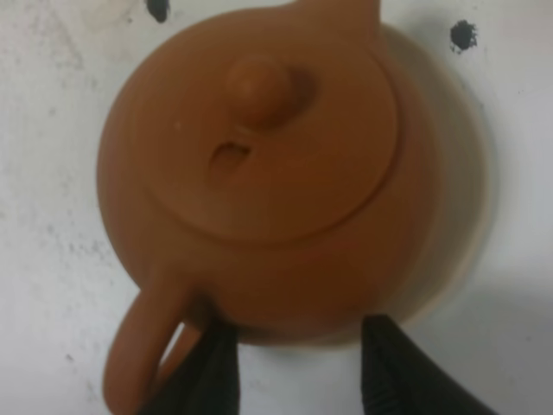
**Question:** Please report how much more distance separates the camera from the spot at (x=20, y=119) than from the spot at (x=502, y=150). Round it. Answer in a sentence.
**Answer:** Relative to the spot at (x=502, y=150), the spot at (x=20, y=119) is further back by 3 centimetres.

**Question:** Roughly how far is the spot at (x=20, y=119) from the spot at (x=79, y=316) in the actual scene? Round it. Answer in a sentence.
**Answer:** From the spot at (x=20, y=119) to the spot at (x=79, y=316) it is 8 centimetres.

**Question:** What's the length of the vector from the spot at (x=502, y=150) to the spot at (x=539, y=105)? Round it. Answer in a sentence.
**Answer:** A string stretched from the spot at (x=502, y=150) to the spot at (x=539, y=105) would measure 2 centimetres.

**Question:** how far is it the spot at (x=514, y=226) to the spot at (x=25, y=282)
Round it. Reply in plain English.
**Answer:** Straight-line distance, the spot at (x=514, y=226) to the spot at (x=25, y=282): 17 centimetres.

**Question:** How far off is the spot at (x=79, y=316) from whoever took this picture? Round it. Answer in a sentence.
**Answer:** The camera sees the spot at (x=79, y=316) at a depth of 19 centimetres.

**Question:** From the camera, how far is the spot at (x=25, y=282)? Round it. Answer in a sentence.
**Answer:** From the viewpoint of this photo, the spot at (x=25, y=282) is 19 centimetres away.

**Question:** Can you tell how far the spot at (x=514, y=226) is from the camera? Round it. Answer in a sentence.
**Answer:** Measured from the camera, the spot at (x=514, y=226) is 17 centimetres away.

